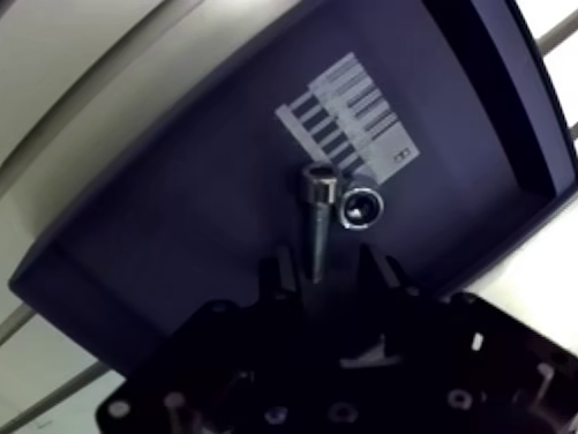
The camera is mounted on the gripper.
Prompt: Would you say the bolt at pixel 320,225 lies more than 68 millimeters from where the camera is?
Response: Yes.

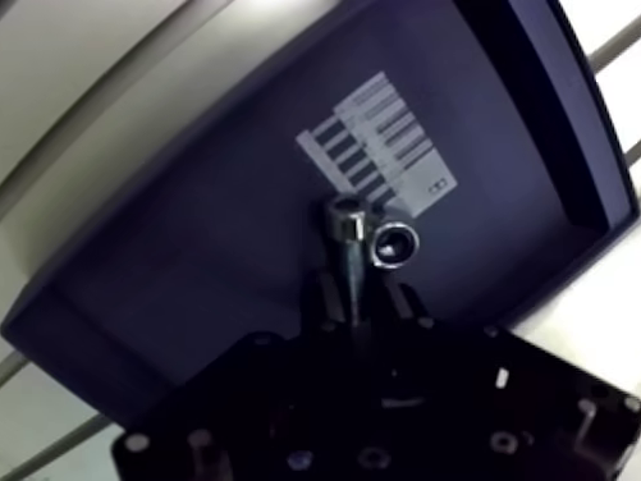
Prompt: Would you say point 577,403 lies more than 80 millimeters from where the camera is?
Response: Yes.

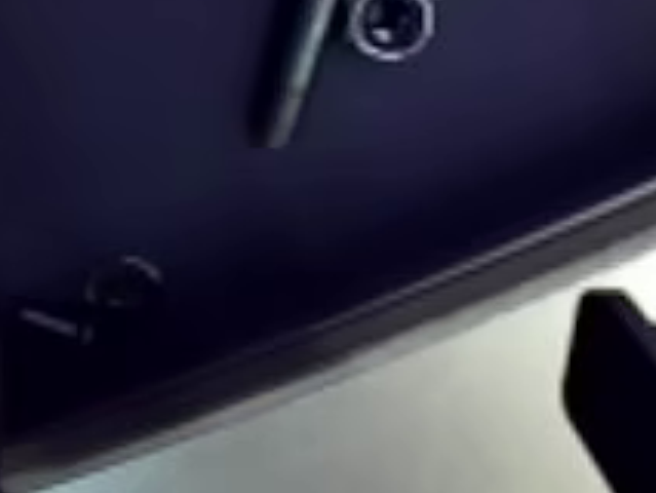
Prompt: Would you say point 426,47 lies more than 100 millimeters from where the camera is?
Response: Yes.

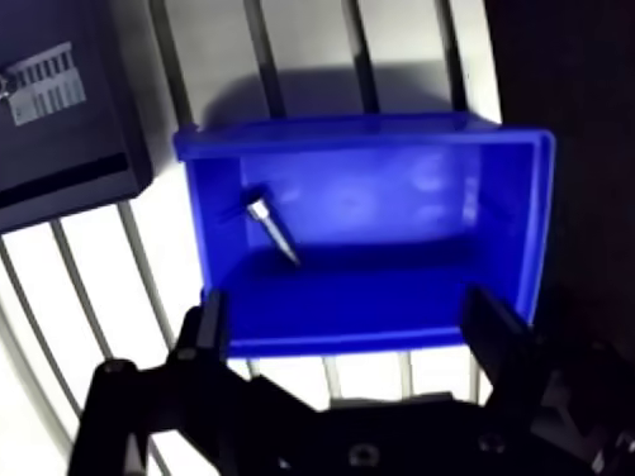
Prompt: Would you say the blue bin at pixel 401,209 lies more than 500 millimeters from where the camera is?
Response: No.

